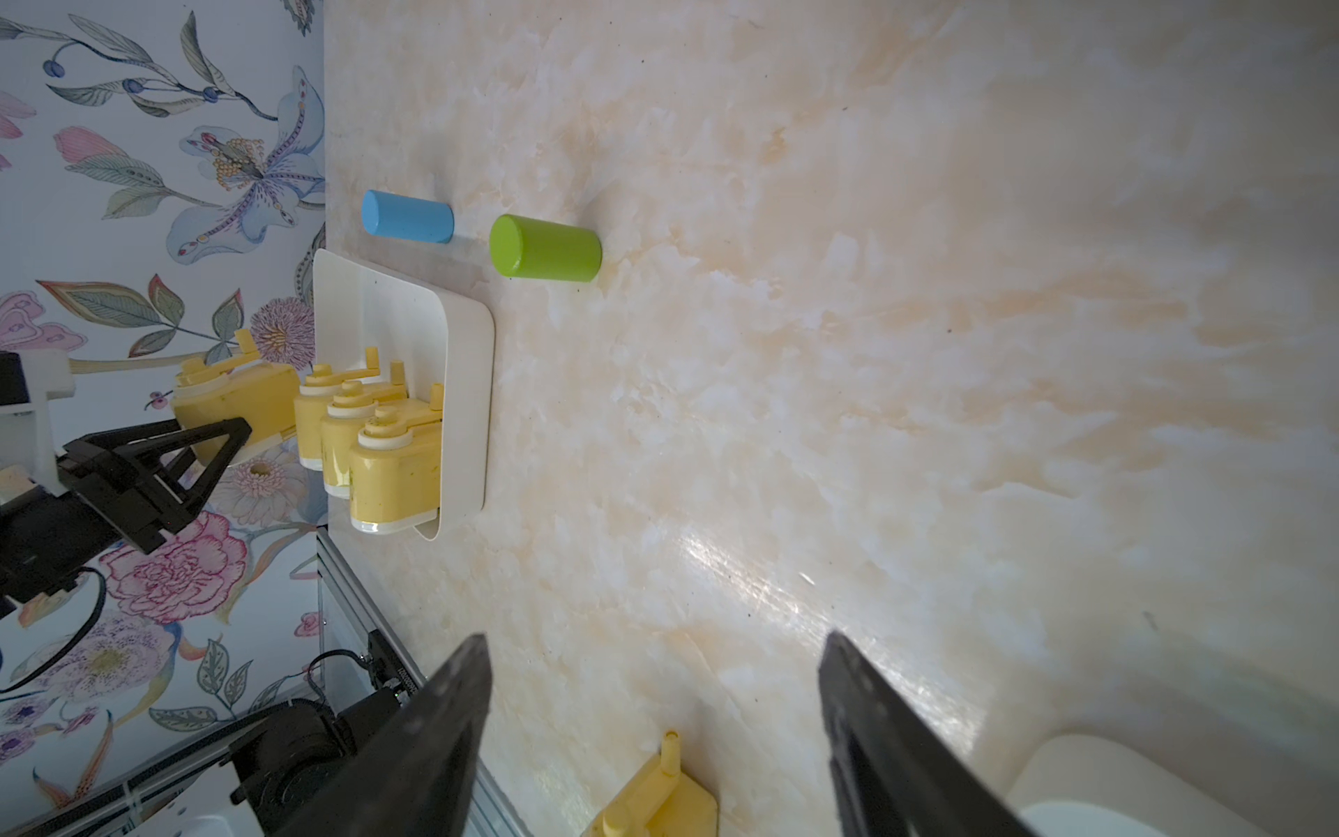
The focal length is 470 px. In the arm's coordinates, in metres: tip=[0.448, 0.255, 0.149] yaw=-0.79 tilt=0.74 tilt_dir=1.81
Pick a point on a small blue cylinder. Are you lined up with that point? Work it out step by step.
Small blue cylinder: pixel (397, 216)
Spot straight below the gripper: (851, 502)
Gap right in the image ~ -0.312 m
Gap up in the image ~ 0.148 m
Image right, in the arm's axes = (cos(yaw), sin(yaw)) = (cos(-0.79), sin(-0.79)) = (0.704, -0.710)
Image up, in the arm's axes = (-sin(yaw), cos(yaw)) = (0.710, 0.704)
Move = gap right * image right + gap up * image up = -0.312 * (0.704, -0.710) + 0.148 * (0.710, 0.704) = (-0.115, 0.326) m
New position = tip + move = (0.448, 0.255) + (-0.115, 0.326) = (0.333, 0.581) m
Length of the move = sqrt((-0.115)**2 + 0.326**2) = 0.346 m
Lined up (within 0.02 m)? 0.346 >= 0.02, so no
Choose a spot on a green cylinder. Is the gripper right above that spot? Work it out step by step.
Green cylinder: pixel (537, 248)
Spot straight below the gripper: (851, 502)
Gap right in the image ~ -0.148 m
Gap up in the image ~ 0.108 m
Image right, in the arm's axes = (cos(yaw), sin(yaw)) = (cos(-0.79), sin(-0.79)) = (0.704, -0.710)
Image up, in the arm's axes = (-sin(yaw), cos(yaw)) = (0.710, 0.704)
Move = gap right * image right + gap up * image up = -0.148 * (0.704, -0.710) + 0.108 * (0.710, 0.704) = (-0.028, 0.181) m
New position = tip + move = (0.448, 0.255) + (-0.028, 0.181) = (0.420, 0.436) m
Length of the move = sqrt((-0.028)**2 + 0.181**2) = 0.183 m
Lined up (within 0.02 m)? 0.183 >= 0.02, so no
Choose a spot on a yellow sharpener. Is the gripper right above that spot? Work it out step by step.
Yellow sharpener: pixel (248, 388)
Spot straight below the gripper: (851, 502)
Gap right in the image ~ -0.447 m
Gap up in the image ~ 0.028 m
Image right, in the arm's axes = (cos(yaw), sin(yaw)) = (cos(-0.79), sin(-0.79)) = (0.704, -0.710)
Image up, in the arm's axes = (-sin(yaw), cos(yaw)) = (0.710, 0.704)
Move = gap right * image right + gap up * image up = -0.447 * (0.704, -0.710) + 0.028 * (0.710, 0.704) = (-0.295, 0.337) m
New position = tip + move = (0.448, 0.255) + (-0.295, 0.337) = (0.153, 0.592) m
Length of the move = sqrt((-0.295)**2 + 0.337**2) = 0.448 m
Lined up (within 0.02 m)? 0.448 >= 0.02, so no
